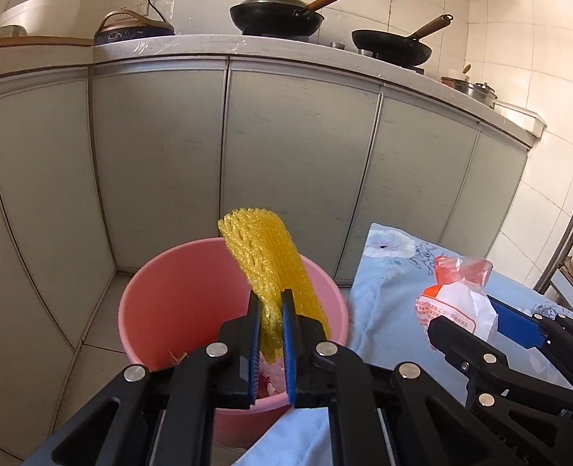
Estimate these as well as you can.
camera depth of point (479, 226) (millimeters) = 914
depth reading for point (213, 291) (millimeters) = 352
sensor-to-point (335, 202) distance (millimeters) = 781
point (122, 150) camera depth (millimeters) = 612
